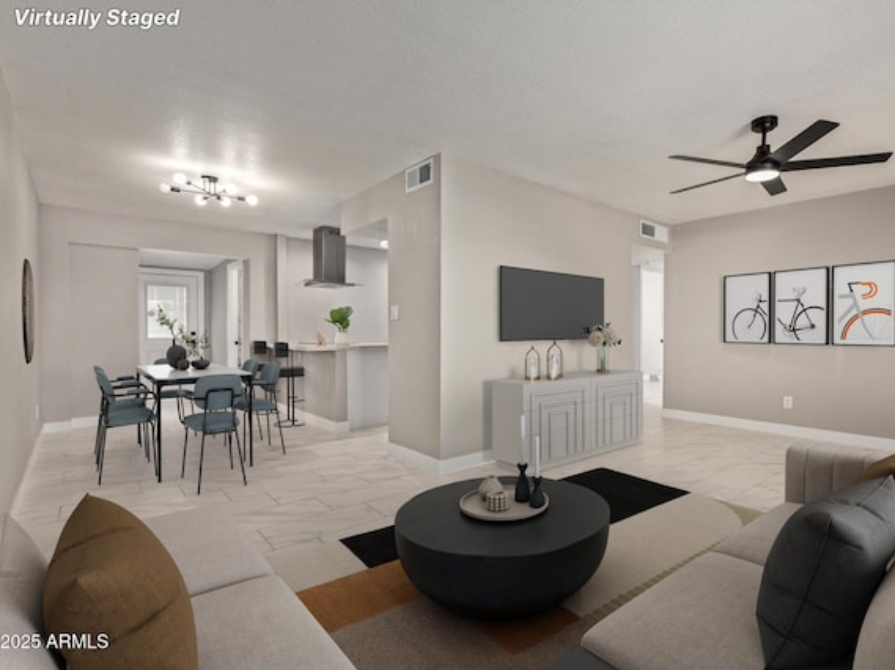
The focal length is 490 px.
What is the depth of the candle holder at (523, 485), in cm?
230.9
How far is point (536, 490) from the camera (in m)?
2.244
